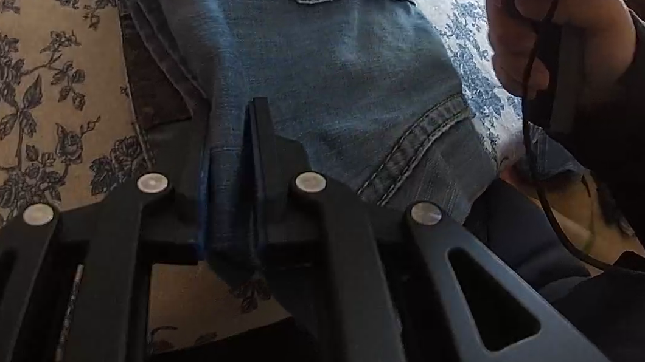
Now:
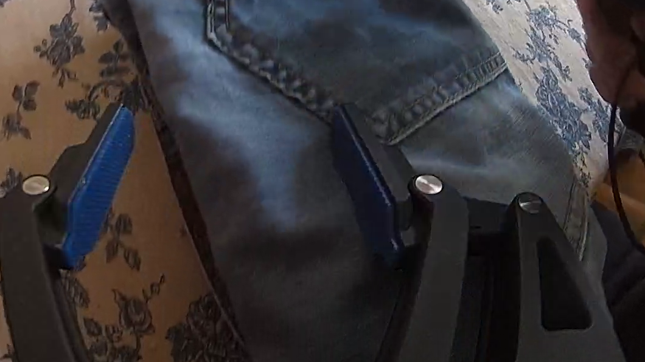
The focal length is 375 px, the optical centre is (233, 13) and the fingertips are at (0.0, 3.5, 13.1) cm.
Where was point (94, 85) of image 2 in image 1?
out of view
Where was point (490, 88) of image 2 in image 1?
[395, 4]
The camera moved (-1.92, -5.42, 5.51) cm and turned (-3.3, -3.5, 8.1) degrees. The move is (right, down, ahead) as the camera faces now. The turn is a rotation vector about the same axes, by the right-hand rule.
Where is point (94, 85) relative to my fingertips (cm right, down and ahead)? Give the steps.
Match in image 1: out of view, so can't triangulate
Estimated depth ≈ 17.8 cm
Right of the camera ≈ -7.0 cm
Down from the camera ≈ 3.6 cm
Offset = (right, down, depth) − fingertips = (-7.0, 3.6, 17.8) − (0.0, 3.5, 13.1) = (-7.0, 0.1, 4.7) cm
Is that point where the fingertips would close? no
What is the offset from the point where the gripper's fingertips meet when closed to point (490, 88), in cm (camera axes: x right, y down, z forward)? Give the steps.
Match in image 1: (395, 4)
Lens distortion: too large to triangulate
Estimated depth ≈ 11.9 cm
Right of the camera ≈ 10.0 cm
Down from the camera ≈ 2.9 cm
Offset = (right, down, depth) − fingertips = (10.0, 2.9, 11.9) − (0.0, 3.5, 13.1) = (10.0, -0.6, -1.2) cm
Is that point where the fingertips would close? no
